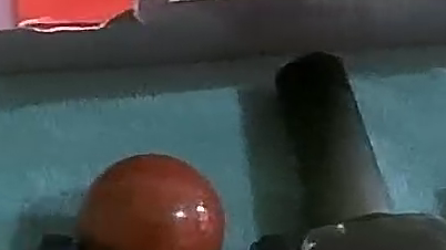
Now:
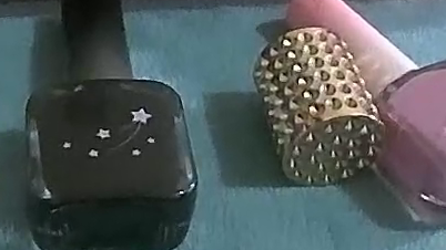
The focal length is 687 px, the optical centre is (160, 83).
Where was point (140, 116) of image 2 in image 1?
out of view
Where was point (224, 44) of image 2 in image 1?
out of view
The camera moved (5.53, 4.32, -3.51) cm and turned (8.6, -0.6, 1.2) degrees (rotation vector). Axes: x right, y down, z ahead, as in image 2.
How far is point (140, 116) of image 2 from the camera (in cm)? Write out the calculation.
Match in image 1: out of view, so can't triangulate
Depth by eye ≈ 14.4 cm
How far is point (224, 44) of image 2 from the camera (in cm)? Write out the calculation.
Match in image 1: out of view, so can't triangulate
Depth by eye ≈ 19.4 cm
